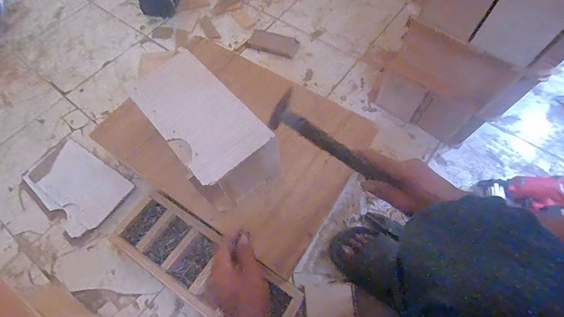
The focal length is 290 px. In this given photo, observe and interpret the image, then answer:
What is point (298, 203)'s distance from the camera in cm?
52.6

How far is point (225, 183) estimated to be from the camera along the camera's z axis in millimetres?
518

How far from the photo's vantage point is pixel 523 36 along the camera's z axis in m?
0.444

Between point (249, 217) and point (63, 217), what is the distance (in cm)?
45.6

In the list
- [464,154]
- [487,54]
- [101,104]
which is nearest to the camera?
[487,54]

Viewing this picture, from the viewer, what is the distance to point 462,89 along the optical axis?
1.910 feet

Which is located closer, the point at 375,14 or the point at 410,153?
the point at 410,153

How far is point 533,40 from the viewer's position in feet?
1.444

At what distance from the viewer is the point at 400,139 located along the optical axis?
2.335ft

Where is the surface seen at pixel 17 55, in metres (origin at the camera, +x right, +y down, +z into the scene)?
(-0.806, -0.314, 0.876)

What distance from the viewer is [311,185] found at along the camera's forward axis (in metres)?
0.533

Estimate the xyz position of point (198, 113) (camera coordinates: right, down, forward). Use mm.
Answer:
(-132, -71, 457)

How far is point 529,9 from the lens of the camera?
415 millimetres

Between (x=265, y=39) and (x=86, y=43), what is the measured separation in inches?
22.07

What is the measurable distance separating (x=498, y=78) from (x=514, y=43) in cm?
7.3

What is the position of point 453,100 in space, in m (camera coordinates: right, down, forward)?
(0.365, -0.124, 0.611)

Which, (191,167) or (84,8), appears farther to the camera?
(84,8)

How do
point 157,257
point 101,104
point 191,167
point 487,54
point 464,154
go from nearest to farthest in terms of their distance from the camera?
point 191,167
point 487,54
point 157,257
point 464,154
point 101,104

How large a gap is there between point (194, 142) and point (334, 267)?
37.2cm

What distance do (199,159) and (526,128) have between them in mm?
781

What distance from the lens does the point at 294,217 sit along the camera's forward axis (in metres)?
0.518

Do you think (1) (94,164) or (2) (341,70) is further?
(2) (341,70)

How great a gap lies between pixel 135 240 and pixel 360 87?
2.180 ft
